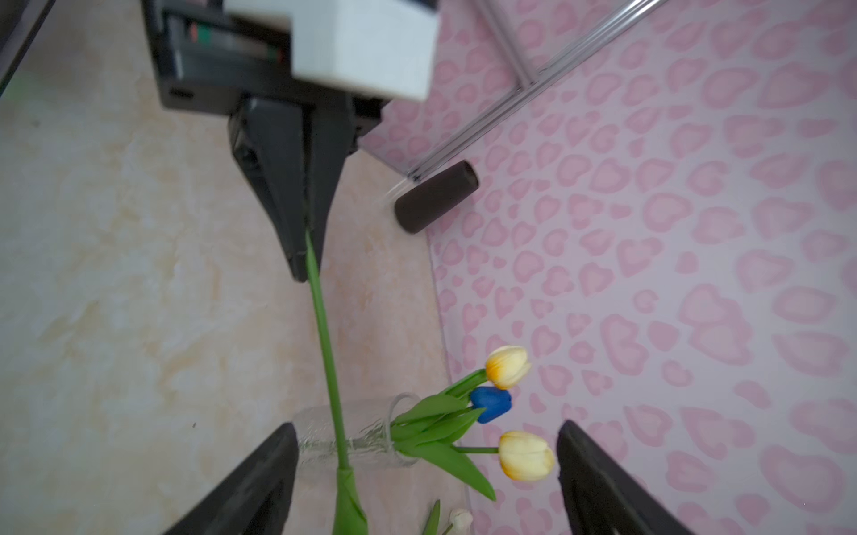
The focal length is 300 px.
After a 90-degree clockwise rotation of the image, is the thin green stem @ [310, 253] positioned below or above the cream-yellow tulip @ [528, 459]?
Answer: above
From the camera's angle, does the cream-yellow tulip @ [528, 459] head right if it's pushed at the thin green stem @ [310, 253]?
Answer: no
